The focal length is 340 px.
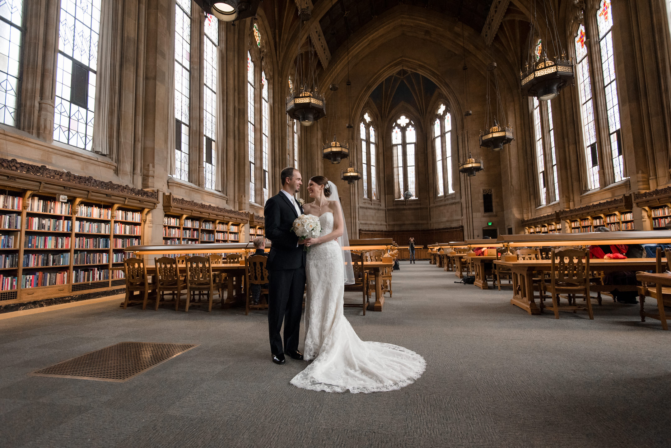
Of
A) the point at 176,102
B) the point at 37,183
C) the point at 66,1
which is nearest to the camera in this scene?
the point at 37,183

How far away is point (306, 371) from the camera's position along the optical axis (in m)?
2.39

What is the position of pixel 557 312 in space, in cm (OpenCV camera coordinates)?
(285, 114, 436)

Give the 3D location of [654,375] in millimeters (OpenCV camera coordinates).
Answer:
(2158, 1022, 2295)

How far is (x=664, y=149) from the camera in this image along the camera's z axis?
9016 mm

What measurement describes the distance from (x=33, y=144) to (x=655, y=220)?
1416cm

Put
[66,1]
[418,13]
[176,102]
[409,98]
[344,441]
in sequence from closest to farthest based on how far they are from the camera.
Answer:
[344,441], [66,1], [176,102], [418,13], [409,98]

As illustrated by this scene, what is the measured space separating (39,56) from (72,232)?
126 inches

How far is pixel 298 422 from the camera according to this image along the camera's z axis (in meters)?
1.71

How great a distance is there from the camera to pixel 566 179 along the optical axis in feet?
48.2

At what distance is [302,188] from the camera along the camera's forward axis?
21.9 meters

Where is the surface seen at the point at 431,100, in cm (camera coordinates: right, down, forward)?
(738, -955, 2619)

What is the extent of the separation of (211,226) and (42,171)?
17.8 feet

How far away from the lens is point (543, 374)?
2.35 meters

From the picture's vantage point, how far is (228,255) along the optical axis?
22.6 ft

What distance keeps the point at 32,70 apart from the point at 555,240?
974 cm

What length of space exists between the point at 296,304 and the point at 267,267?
15.5 inches

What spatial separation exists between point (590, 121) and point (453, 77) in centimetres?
1064

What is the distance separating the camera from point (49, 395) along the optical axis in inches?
82.5

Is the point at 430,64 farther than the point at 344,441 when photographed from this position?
Yes

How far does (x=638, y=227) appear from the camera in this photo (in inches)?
370

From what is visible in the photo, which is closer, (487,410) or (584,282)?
(487,410)

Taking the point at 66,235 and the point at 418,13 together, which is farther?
the point at 418,13
